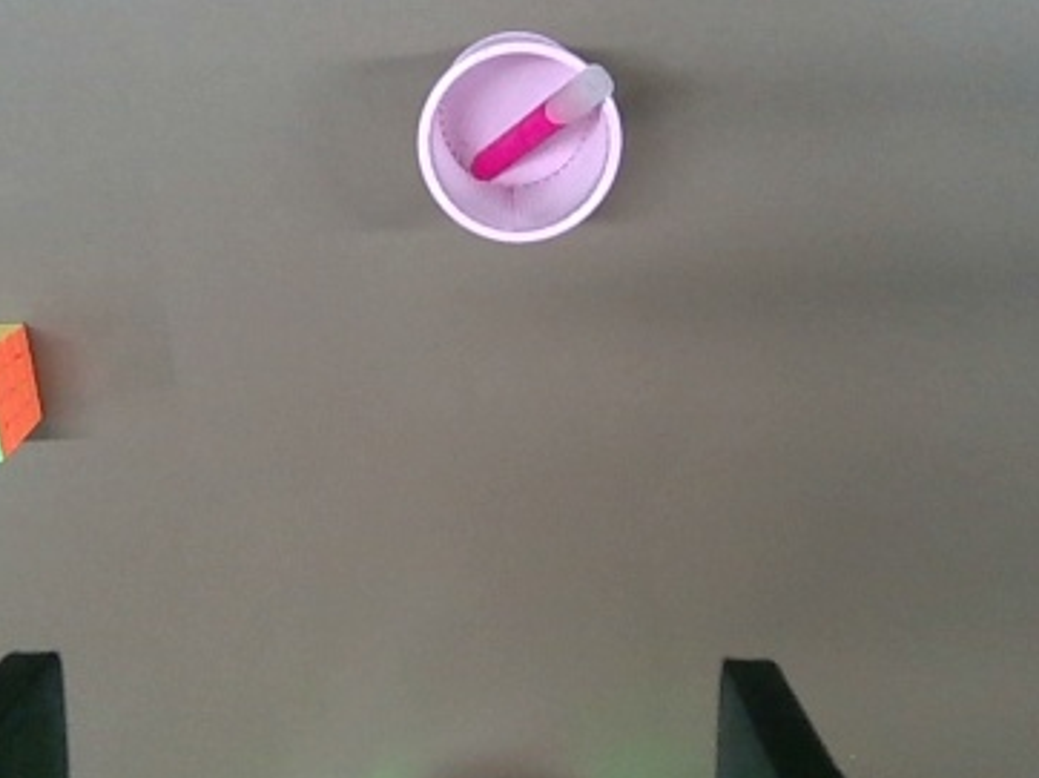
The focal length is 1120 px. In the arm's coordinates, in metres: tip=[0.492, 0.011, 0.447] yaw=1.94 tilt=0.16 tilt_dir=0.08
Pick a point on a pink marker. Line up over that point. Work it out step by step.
Pink marker: pixel (535, 130)
Going straight down, the gripper lands at: (480, 219)
Error right in the image ≈ 0.028 m
Error up in the image ≈ 0.053 m
Image right, in the arm's axes = (cos(yaw), sin(yaw)) = (cos(1.94), sin(1.94)) = (-0.361, 0.933)
Image up, in the arm's axes = (-sin(yaw), cos(yaw)) = (-0.933, -0.361)
Move = error right × image right + error up × image up = 0.028 × (-0.361, 0.933) + 0.053 × (-0.933, -0.361) = (-0.060, 0.007) m
Target = tip + move = (0.492, 0.011) + (-0.060, 0.007) = (0.432, 0.018) m
Length of the move = √((-0.060)² + 0.007²) = 0.060 m
Lined up to begin with (within 0.02 m)? 0.060 ≥ 0.02, so no
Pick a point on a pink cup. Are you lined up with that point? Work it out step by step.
Pink cup: pixel (431, 153)
Going straight down, the gripper lands at: (480, 219)
Error right in the image ≈ -0.019 m
Error up in the image ≈ 0.046 m
Image right, in the arm's axes = (cos(yaw), sin(yaw)) = (cos(1.94), sin(1.94)) = (-0.361, 0.933)
Image up, in the arm's axes = (-sin(yaw), cos(yaw)) = (-0.933, -0.361)
Move = error right × image right + error up × image up = -0.019 × (-0.361, 0.933) + 0.046 × (-0.933, -0.361) = (-0.036, -0.034) m
Target = tip + move = (0.492, 0.011) + (-0.036, -0.034) = (0.456, -0.023) m
Length of the move = √((-0.036)² + (-0.034)²) = 0.050 m
Lined up (within 0.02 m)? 0.050 ≥ 0.02, so no
